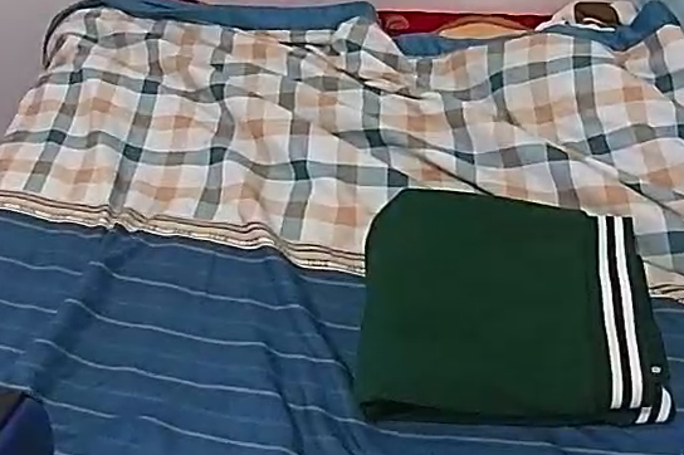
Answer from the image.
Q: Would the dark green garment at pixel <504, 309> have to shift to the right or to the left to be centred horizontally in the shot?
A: left
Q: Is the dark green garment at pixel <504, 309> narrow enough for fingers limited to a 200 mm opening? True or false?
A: false
